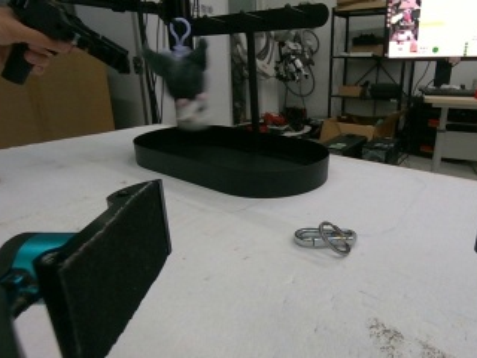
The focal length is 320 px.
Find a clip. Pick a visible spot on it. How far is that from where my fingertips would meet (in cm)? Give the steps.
Where the fingertips would meet: pixel (313, 203), depth ≈ 11.2 cm
Clip: pixel (325, 236), depth ≈ 25.4 cm
Forward = object depth − fingertip depth = 25.4 − 11.2 = 14.2 cm
Right of the fingertips ≈ 2.1 cm
Down from the fingertips ≈ 3.6 cm
Total distance = √(forward² + right² + down²) = √(14.2² + 2.1² + 3.6²) = 14.8 cm
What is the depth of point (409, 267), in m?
0.231
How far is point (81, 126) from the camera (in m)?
1.897
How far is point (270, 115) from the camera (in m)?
3.217
